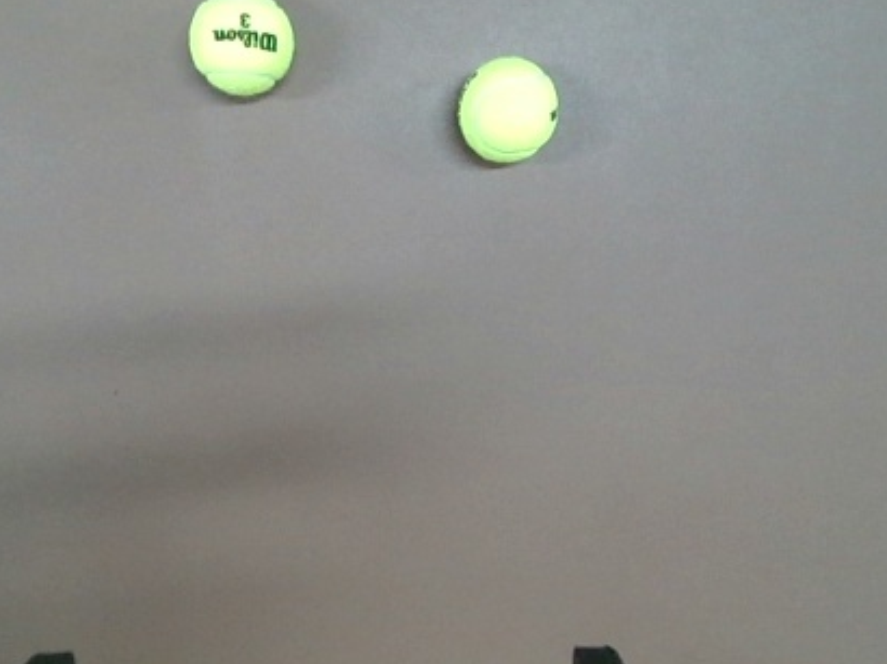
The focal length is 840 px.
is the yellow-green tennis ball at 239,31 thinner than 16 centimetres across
yes

